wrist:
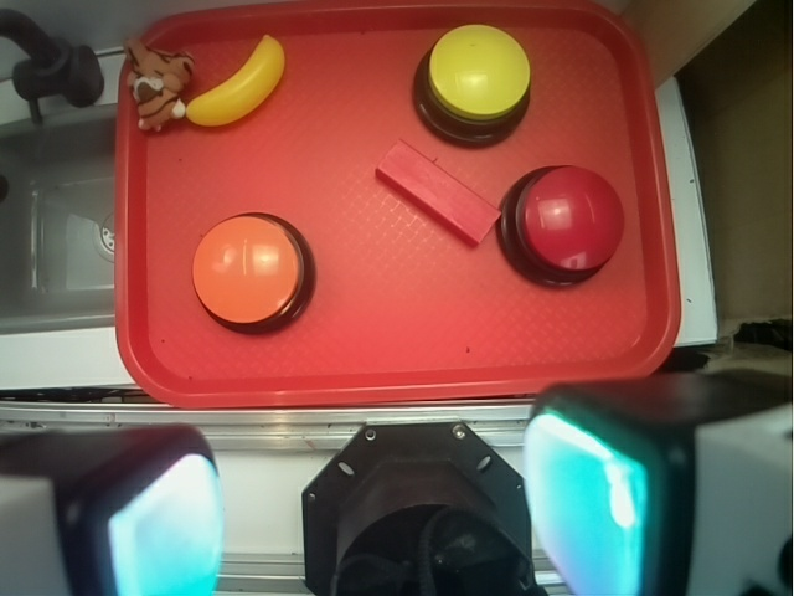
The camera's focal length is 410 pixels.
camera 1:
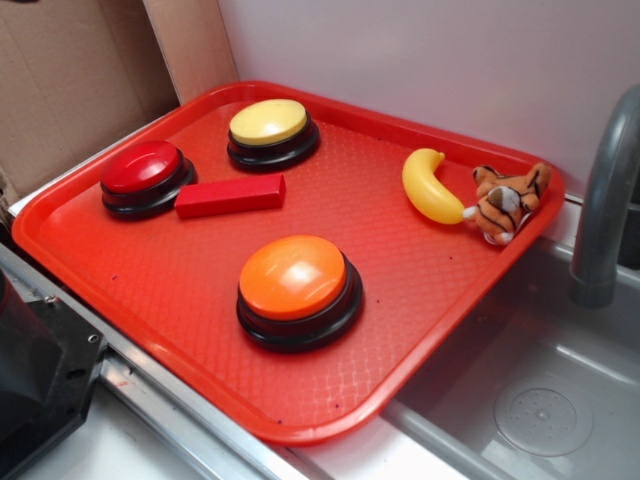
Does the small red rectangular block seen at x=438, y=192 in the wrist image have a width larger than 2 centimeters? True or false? True.
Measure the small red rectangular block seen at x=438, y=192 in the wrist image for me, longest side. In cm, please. 9.2 centimeters or so.
